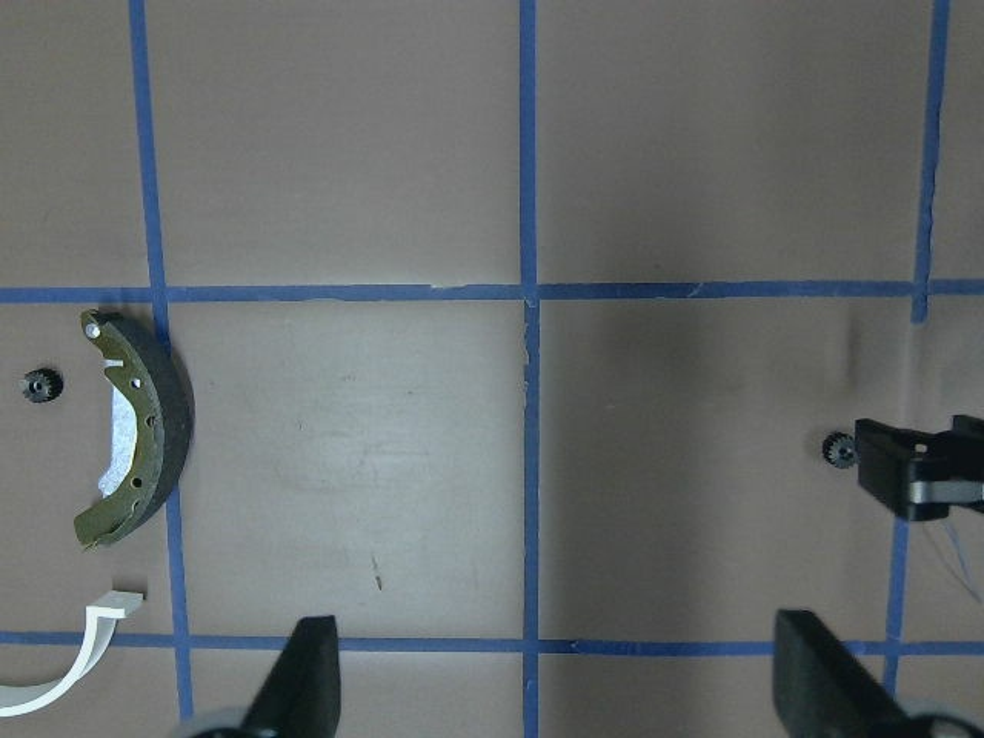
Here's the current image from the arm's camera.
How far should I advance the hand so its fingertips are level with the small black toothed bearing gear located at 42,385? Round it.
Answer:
approx. 30 cm
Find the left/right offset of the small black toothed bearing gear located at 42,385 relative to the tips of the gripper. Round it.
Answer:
31 cm left
